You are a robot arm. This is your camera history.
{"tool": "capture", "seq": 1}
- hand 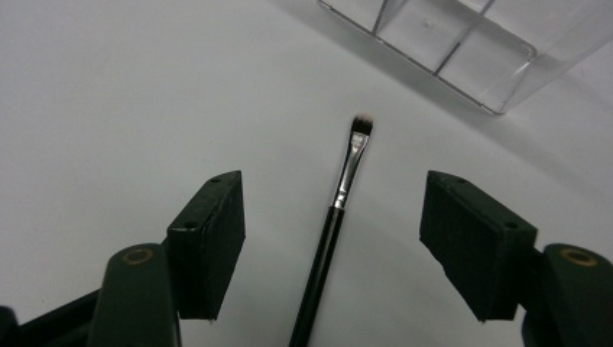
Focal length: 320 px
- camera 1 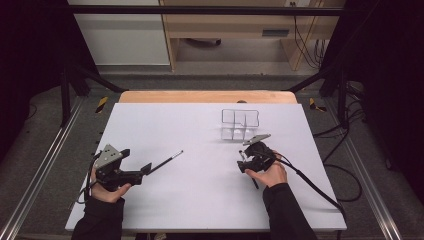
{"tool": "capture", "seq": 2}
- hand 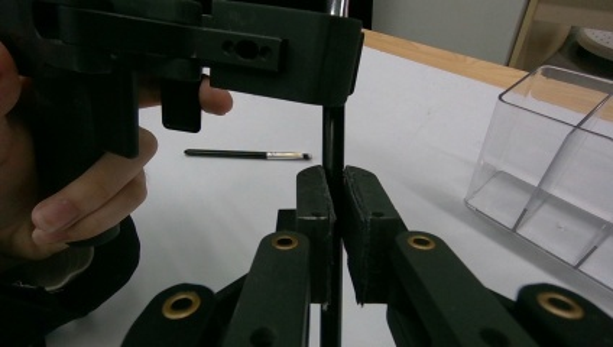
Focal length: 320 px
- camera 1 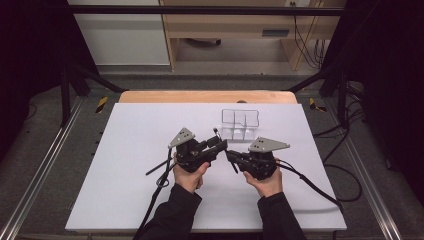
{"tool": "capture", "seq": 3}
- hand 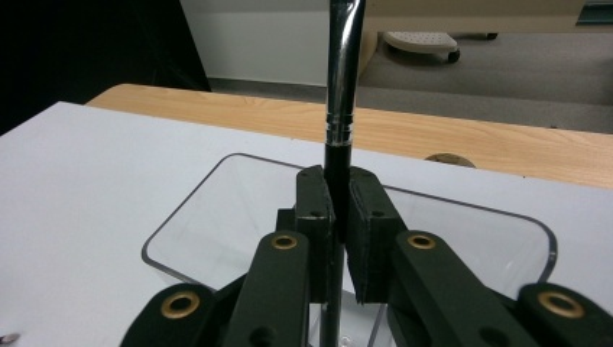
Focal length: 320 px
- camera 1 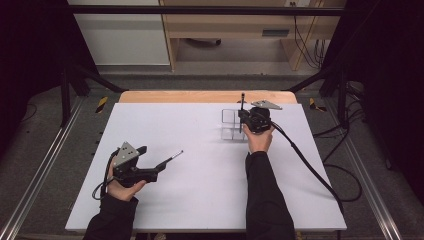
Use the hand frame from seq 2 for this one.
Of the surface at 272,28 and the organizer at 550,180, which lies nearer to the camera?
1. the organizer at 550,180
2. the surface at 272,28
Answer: 2
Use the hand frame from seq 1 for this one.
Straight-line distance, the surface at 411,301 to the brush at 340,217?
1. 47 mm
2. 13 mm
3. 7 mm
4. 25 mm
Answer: 1
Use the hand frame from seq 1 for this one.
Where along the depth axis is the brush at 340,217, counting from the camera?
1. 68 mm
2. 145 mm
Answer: 2
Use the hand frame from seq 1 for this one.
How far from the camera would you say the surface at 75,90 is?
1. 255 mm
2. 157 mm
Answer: 2
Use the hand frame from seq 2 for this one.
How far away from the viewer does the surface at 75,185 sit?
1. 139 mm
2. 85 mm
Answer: 1
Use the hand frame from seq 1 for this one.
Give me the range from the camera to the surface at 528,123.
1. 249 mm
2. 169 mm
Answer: 2
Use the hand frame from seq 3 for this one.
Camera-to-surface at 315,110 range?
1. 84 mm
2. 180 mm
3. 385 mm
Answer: 3
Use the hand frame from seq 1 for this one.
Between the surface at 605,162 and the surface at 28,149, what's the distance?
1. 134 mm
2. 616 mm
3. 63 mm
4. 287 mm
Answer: 4
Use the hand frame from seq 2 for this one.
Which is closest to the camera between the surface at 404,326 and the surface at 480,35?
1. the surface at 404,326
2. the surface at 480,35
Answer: 1
